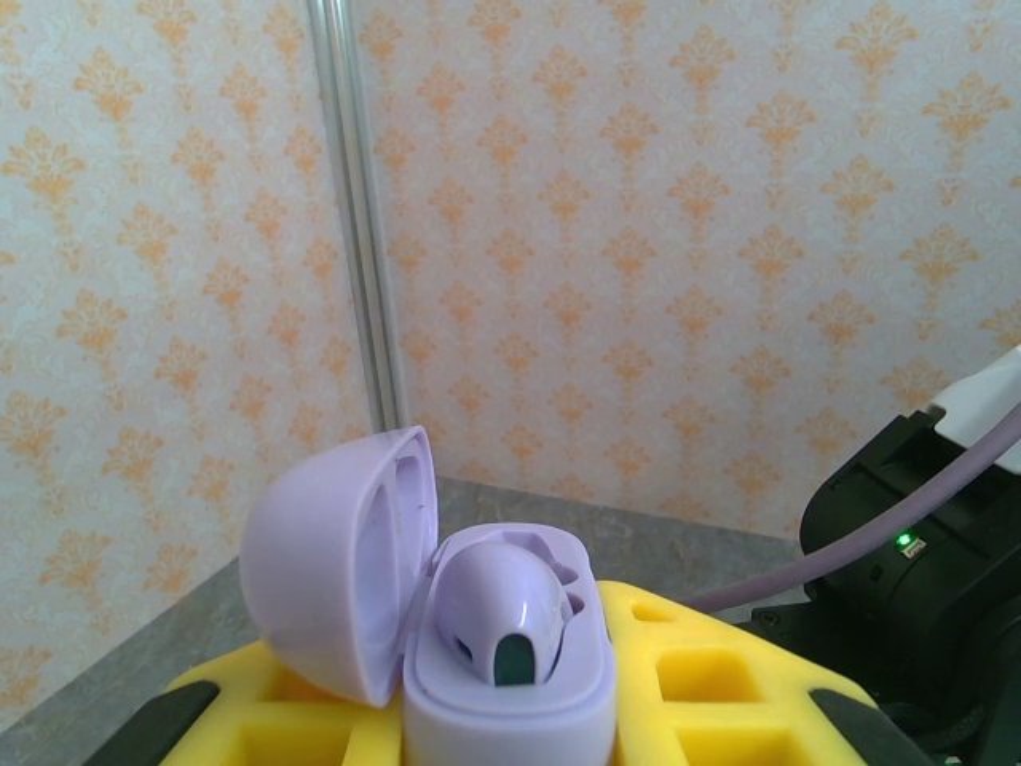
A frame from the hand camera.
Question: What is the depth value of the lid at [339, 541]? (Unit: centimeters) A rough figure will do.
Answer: 6

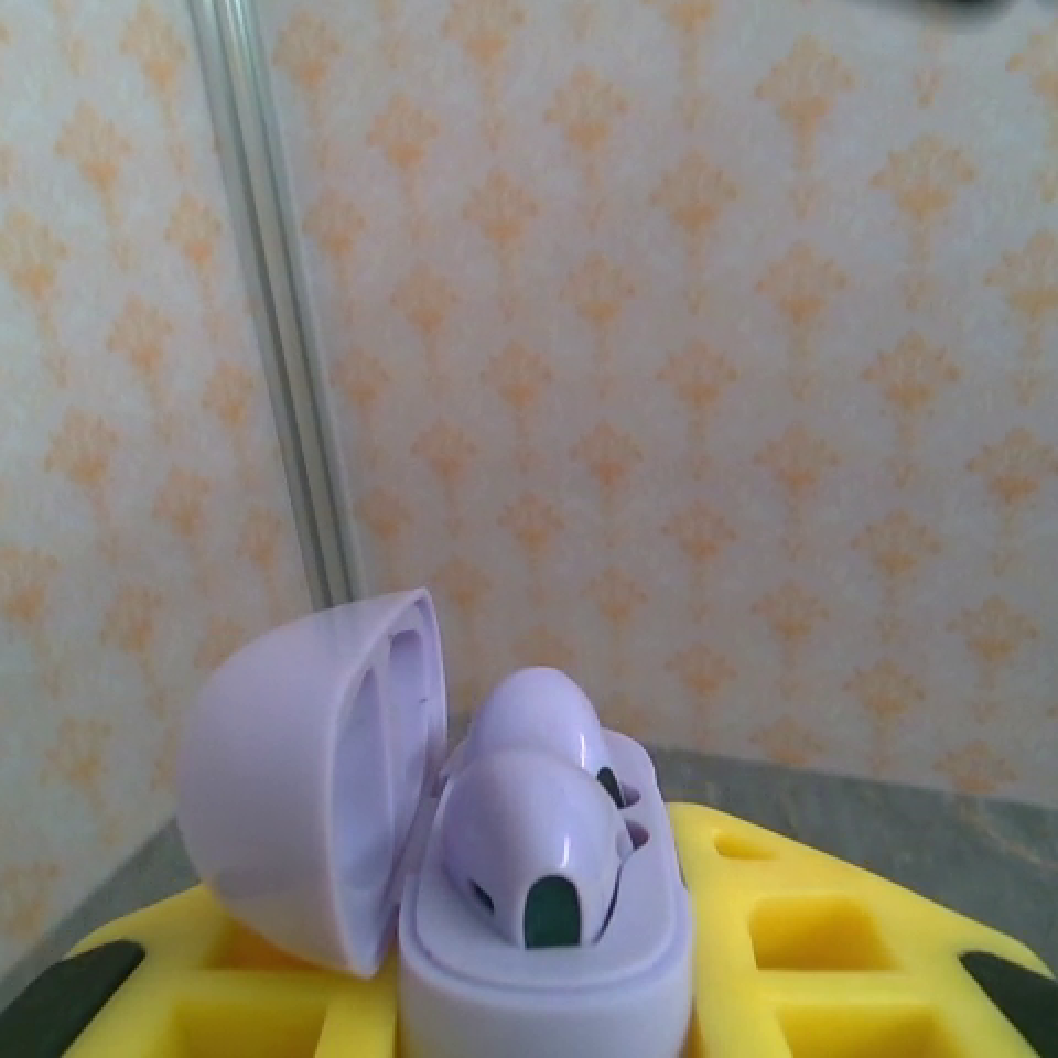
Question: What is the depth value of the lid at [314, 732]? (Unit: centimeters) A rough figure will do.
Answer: 6

